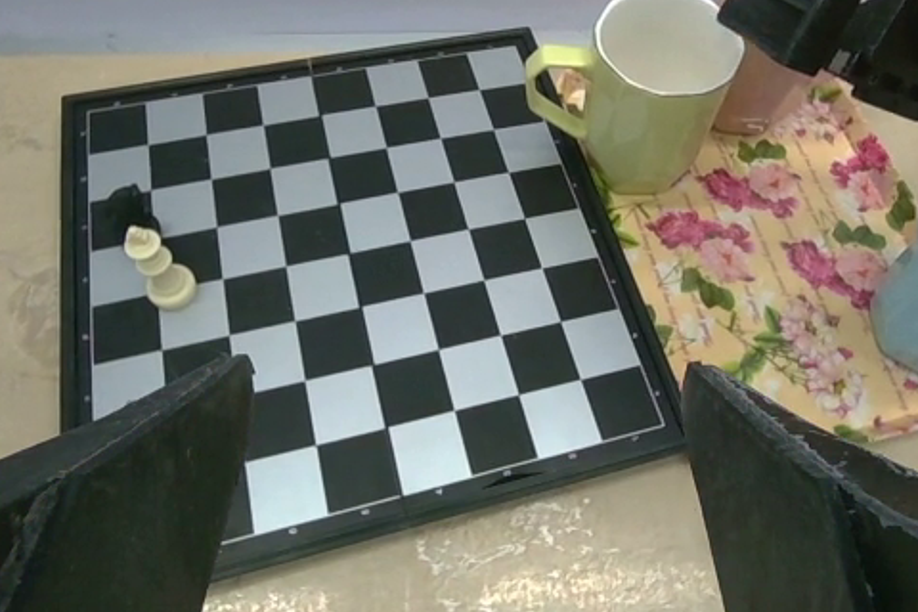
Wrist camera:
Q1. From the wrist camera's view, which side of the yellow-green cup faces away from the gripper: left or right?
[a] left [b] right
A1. [b]

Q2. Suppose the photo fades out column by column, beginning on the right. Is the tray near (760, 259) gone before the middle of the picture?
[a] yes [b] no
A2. [a]

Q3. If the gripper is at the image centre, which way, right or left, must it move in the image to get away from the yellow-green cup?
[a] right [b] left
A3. [b]

